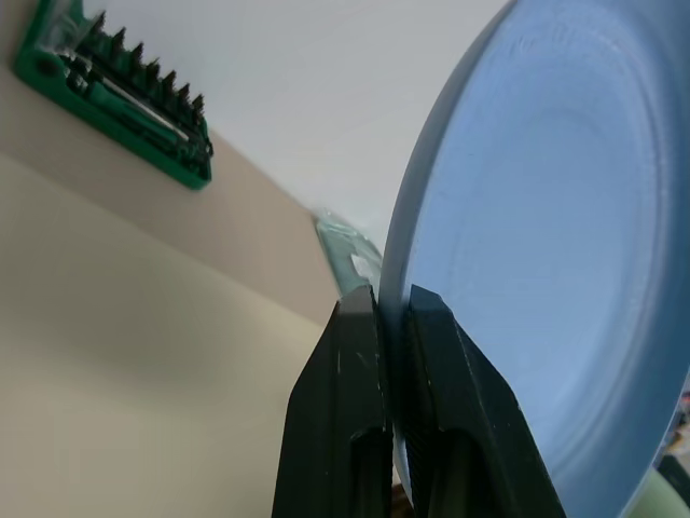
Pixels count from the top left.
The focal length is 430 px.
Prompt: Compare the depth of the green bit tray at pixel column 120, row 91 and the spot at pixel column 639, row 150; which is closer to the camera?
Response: spot at pixel column 639, row 150

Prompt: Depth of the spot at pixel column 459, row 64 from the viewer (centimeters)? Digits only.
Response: 8.7

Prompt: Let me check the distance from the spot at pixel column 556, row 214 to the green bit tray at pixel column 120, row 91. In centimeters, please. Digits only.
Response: 31.7

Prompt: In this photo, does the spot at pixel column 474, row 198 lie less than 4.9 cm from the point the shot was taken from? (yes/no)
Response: no

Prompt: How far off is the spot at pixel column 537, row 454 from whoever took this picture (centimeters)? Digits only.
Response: 5.9

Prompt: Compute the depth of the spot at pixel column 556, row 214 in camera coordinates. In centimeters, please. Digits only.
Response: 14.3

